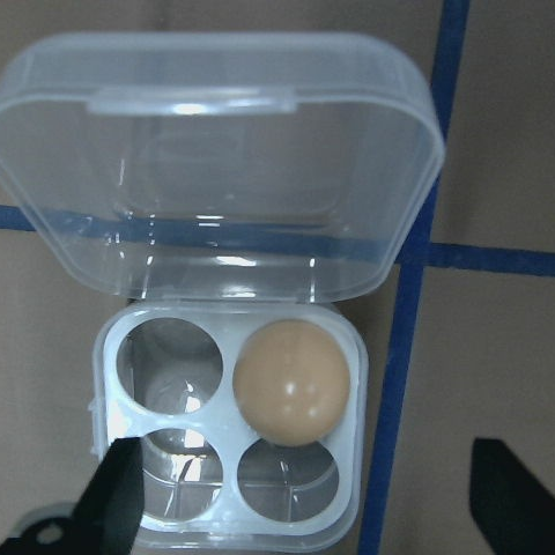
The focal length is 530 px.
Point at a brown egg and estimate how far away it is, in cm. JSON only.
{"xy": [291, 375], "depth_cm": 18.1}
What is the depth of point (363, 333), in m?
0.233
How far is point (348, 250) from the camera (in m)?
0.224
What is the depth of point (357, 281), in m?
0.227
